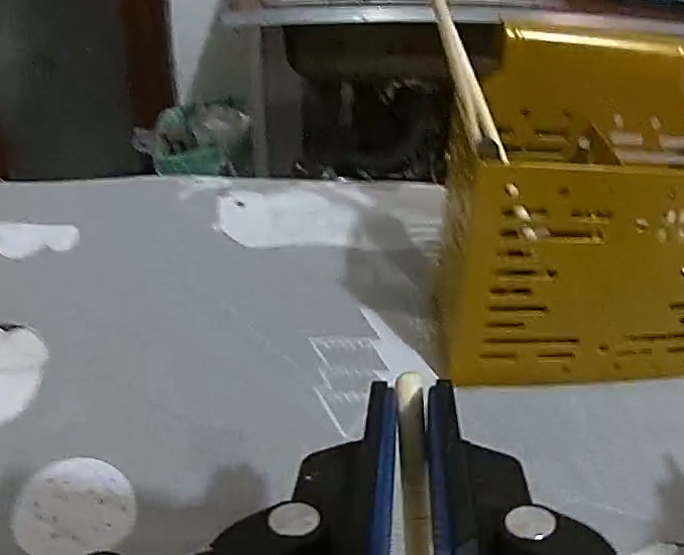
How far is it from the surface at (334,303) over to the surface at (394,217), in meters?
0.091
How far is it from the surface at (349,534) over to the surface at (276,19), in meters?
0.919
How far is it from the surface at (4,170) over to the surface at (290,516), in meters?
1.828
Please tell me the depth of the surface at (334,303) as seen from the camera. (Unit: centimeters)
35.8
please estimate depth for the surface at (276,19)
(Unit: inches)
34.9
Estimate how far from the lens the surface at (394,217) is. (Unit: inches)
16.5
